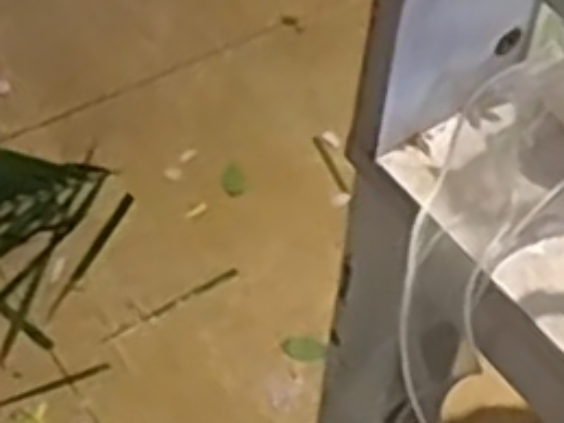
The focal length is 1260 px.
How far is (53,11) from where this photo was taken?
1.437 metres

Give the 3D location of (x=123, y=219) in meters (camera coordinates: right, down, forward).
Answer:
(-0.157, 0.007, 1.252)

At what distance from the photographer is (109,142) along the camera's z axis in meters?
1.303

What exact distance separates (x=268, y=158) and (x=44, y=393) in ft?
1.110

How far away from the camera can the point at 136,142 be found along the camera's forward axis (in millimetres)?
1304

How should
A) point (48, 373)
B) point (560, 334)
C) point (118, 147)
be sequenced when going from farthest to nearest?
point (118, 147), point (48, 373), point (560, 334)

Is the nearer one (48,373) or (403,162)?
(403,162)

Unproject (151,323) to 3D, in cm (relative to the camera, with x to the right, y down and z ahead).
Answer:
(-12.3, 10.5, 118.9)

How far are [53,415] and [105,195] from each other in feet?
0.798

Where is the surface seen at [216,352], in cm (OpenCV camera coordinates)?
(-6.1, 13.1, 117.4)

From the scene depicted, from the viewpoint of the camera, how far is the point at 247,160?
129.9cm

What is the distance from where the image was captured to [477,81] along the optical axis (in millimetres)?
546

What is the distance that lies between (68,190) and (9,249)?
8.6 cm

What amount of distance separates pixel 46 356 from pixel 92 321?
55 mm

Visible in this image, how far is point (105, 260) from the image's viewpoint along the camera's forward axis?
48.29 inches

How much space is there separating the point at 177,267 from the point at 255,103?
0.729 ft

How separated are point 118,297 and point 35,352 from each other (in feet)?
0.311

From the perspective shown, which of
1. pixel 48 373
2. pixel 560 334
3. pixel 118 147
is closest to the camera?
pixel 560 334

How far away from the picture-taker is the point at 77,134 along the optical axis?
130.7cm

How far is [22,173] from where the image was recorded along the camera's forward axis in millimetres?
1275

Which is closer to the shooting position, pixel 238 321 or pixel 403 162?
pixel 403 162

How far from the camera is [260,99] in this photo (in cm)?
135.2

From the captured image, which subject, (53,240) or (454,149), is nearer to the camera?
(454,149)
